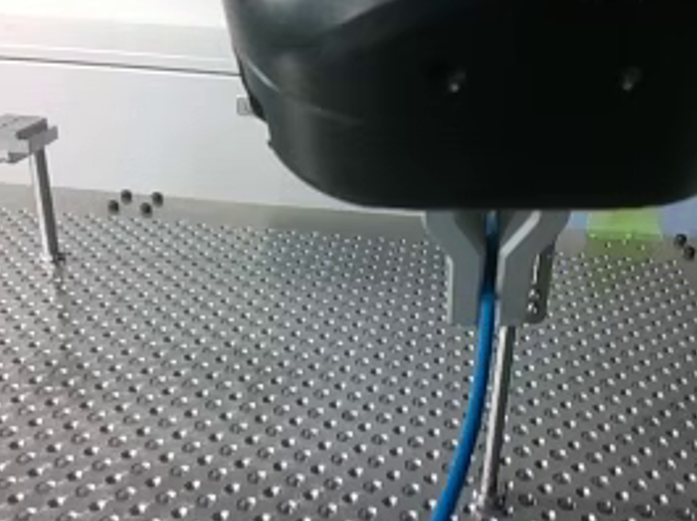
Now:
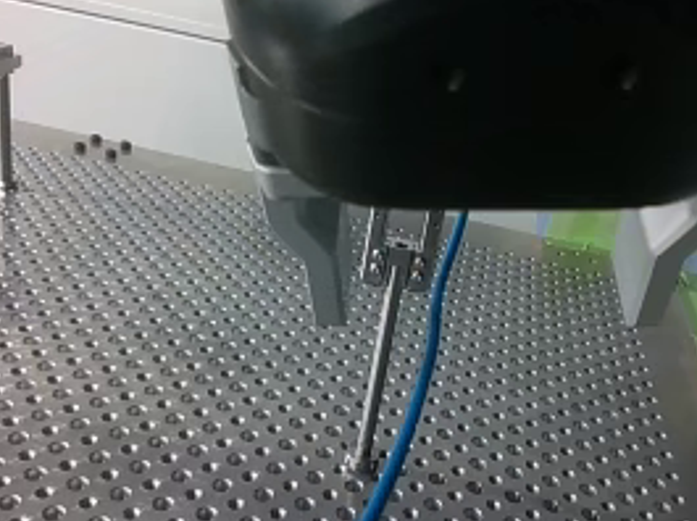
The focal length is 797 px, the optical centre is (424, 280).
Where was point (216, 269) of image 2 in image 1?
[285, 315]
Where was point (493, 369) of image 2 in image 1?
[582, 378]
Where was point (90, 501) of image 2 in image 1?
out of view
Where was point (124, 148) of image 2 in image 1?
[157, 200]
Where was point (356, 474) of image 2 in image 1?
[487, 511]
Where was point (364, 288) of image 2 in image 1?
[432, 312]
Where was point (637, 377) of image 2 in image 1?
out of view
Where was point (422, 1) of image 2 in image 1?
on the gripper
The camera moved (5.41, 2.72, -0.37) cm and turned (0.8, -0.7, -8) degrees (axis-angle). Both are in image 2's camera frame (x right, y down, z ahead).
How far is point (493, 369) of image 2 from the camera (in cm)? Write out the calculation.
In image 1: (582, 378)
Lens distortion: small
Without the rotation = (582, 378) rotated by (-0.8, 0.7, 8) degrees = (576, 411)
Parallax in x = 576 - 493 = 83 px
Pixels from centre = 576 - 424 = 152 px
Depth = (focal length × move right - pixels from centre × move ahead) / parallax = (797 × 5.41 - 152 × (-0.37)) / 83 = (4311.77 - (-56.24)) / 83 = 4368.01 / 83 = 52.6 cm
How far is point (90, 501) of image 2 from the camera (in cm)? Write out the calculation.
In image 1: out of view, so can't triangulate
Estimated depth ≈ 35.6 cm
